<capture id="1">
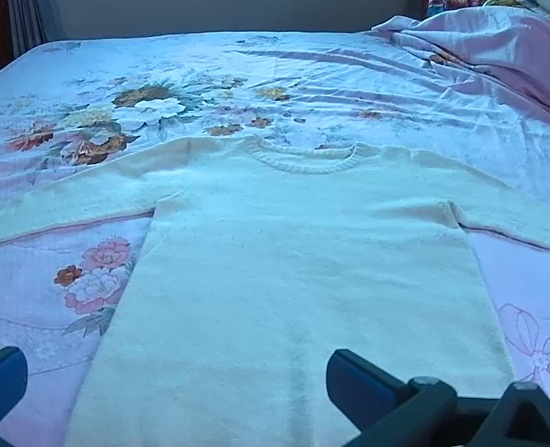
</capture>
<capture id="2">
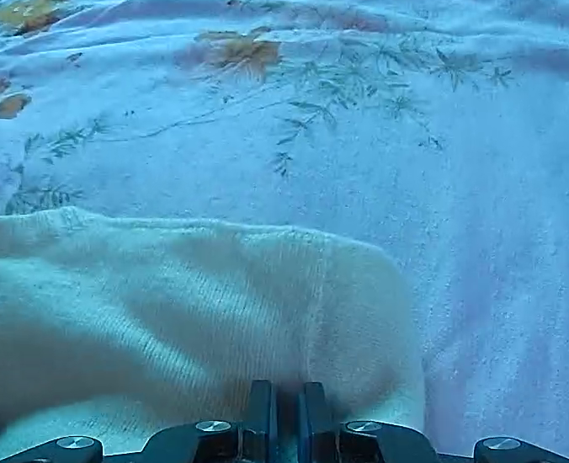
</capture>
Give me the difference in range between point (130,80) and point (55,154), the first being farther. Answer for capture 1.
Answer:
Point (130,80) sits 0.321 metres further back.
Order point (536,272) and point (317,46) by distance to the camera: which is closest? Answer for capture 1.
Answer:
Going with point (536,272).
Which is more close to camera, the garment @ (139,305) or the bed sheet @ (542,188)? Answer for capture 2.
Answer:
Should be the garment.
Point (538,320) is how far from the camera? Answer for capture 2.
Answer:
Estimated at 0.184 metres.
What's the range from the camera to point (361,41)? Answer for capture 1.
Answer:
I'd say 1.302 metres.
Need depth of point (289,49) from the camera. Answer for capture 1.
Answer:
1.190 metres or so.
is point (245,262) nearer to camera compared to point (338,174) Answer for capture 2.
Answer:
Yes
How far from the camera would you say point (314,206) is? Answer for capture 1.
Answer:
Roughly 0.567 metres from the viewpoint.
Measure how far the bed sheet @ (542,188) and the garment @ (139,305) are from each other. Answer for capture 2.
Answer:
Just about 0.155 metres.
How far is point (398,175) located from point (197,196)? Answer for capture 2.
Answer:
That's roughly 0.077 metres.
